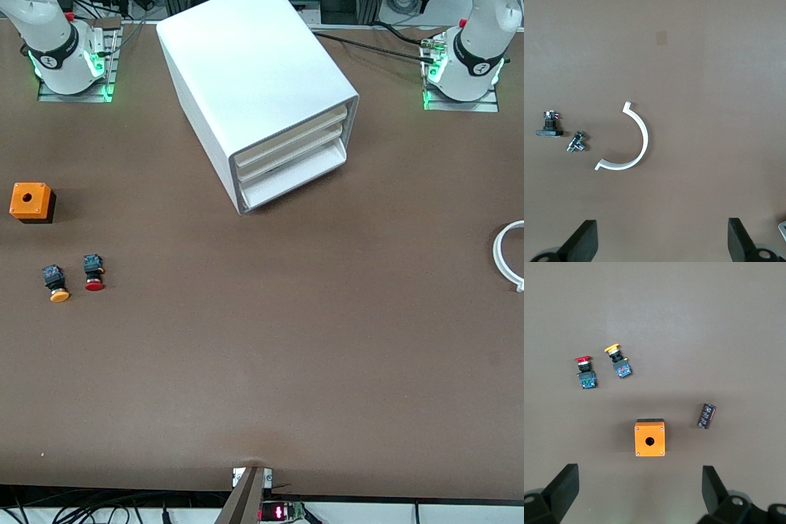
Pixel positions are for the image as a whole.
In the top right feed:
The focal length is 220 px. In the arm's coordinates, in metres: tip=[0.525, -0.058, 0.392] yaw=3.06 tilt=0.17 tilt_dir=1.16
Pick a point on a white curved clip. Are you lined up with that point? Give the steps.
White curved clip: at (645, 137)
Where the gripper would land: (681, 126)
Offset right in the image ≈ -0.089 m
Offset up in the image ≈ -0.023 m
Image right, in the arm's axes = (cos(yaw), sin(yaw)) = (cos(3.06), sin(3.06)) = (-0.997, 0.082)
Image up, in the arm's axes = (-sin(yaw), cos(yaw)) = (-0.082, -0.997)
Move = offset right × image right + offset up × image up = -0.089 × (-0.997, 0.082) + (-0.023) × (-0.082, -0.997) = (0.091, 0.016) m
Target = tip + move = (0.525, -0.058) + (0.091, 0.016) = (0.616, -0.042) m
Length of the move = √(0.091² + 0.016²) = 0.092 m
Lined up (within 0.02 m)? 0.092 ≥ 0.02, so no
